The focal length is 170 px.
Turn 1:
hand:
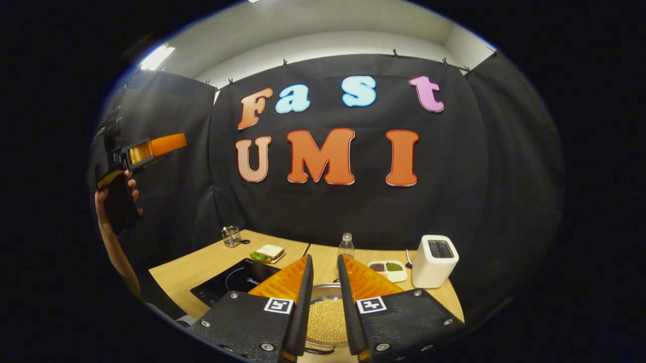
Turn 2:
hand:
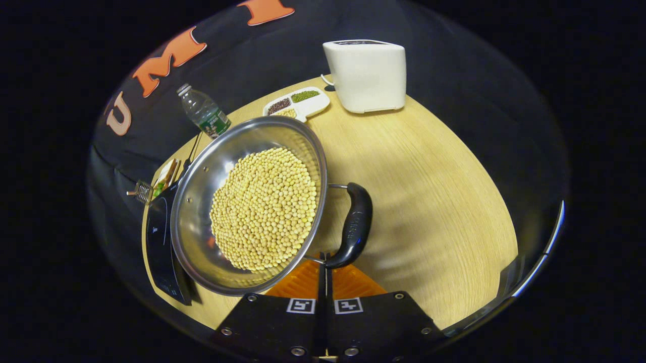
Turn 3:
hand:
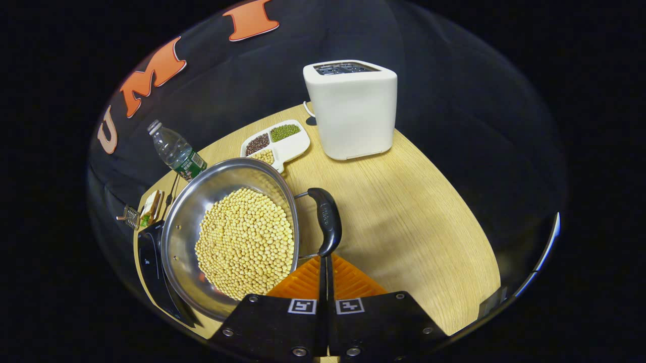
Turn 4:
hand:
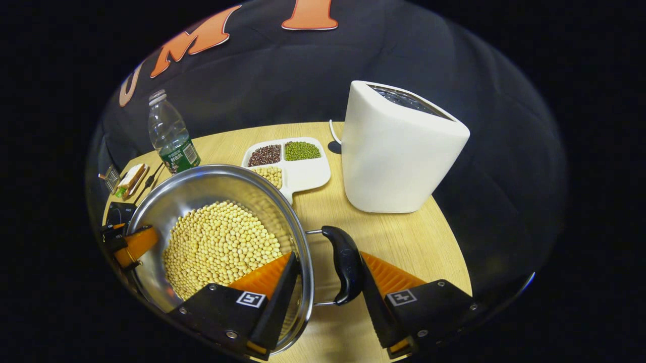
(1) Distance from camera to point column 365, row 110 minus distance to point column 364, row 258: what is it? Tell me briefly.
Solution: By about 3.3 cm.
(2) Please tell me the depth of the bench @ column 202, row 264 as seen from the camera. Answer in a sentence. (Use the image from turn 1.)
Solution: The depth is 47.9 cm.
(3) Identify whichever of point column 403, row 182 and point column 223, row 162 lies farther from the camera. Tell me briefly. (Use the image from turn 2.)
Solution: Point column 223, row 162, I'd say.
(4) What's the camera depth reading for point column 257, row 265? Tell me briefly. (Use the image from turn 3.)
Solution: Roughly 17.9 cm.
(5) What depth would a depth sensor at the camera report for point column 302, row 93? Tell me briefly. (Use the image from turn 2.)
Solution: 37.3 cm, roughly.
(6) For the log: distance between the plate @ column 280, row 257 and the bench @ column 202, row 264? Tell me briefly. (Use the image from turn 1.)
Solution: Straight line: 38.7 cm.
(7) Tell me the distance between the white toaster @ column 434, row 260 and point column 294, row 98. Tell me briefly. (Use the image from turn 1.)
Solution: Just about 102.4 cm.
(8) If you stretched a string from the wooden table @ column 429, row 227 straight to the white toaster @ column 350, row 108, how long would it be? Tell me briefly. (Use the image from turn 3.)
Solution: roughly 20.5 cm
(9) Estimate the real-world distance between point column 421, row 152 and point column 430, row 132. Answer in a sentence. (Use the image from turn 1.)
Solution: I'd say 12.1 cm.
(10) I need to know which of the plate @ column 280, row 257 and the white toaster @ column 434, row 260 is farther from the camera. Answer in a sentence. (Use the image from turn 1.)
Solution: It's the plate.
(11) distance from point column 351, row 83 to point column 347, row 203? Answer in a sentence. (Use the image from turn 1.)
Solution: It comes to 68.2 cm.
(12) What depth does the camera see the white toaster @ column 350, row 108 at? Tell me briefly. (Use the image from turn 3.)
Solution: Roughly 18.4 cm from the viewpoint.
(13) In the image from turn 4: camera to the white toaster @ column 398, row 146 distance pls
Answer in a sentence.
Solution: I'd estimate 13.8 cm.
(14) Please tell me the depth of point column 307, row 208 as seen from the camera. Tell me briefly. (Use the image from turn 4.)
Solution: Roughly 22.9 cm.
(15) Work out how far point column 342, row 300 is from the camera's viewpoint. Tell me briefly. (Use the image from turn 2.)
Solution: Estimated at 6.1 cm.
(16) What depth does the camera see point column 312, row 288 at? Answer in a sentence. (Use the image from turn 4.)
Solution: I'd estimate 9.1 cm.
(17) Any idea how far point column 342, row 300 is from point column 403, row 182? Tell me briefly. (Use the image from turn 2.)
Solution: Straight line: 17.5 cm.
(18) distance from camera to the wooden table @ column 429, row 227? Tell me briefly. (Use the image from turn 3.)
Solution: About 17.5 cm.
